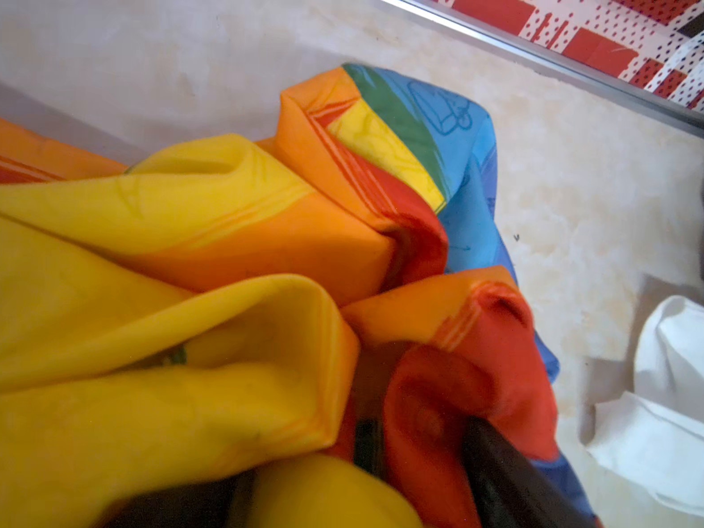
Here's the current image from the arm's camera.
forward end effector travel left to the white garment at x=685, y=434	1.7 inches
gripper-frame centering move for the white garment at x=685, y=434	7.2 inches right; 2.4 inches down
